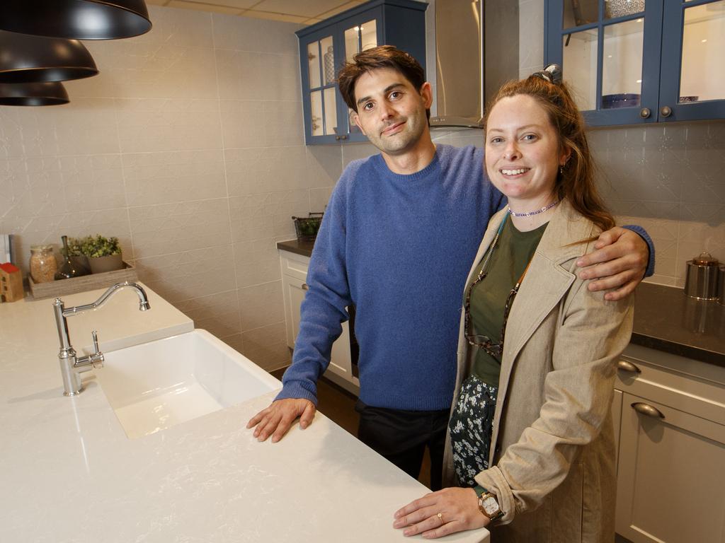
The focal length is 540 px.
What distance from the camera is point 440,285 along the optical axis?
1.35m

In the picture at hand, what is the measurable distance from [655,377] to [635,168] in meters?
0.90

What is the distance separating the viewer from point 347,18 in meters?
2.96

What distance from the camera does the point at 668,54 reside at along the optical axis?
5.65 ft

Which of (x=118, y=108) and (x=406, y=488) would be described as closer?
(x=406, y=488)

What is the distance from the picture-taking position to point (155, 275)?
3.18 m

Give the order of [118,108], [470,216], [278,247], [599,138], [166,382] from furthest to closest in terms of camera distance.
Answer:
[278,247] → [118,108] → [599,138] → [166,382] → [470,216]

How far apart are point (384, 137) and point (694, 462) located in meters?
1.38

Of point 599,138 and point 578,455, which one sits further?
point 599,138

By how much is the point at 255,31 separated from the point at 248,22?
65 millimetres

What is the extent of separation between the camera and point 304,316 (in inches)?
56.5

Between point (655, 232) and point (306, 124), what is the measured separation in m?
2.23

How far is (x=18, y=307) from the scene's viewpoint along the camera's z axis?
2410mm

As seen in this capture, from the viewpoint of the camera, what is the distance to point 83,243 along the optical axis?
2818 mm

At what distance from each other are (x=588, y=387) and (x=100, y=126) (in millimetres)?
2814

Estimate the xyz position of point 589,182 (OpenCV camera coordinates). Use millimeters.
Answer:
(427, -168, 1019)

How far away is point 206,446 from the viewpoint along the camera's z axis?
1.17m

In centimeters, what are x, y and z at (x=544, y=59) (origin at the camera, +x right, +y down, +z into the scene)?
(68, -79, 201)

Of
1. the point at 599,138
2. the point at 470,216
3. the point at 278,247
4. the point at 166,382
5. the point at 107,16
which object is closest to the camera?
the point at 107,16

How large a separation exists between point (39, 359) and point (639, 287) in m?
2.23

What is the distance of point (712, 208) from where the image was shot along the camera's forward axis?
2.00 meters

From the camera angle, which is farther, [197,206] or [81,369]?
[197,206]

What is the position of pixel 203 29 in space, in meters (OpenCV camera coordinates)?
(-0.91, -1.39, 3.11)
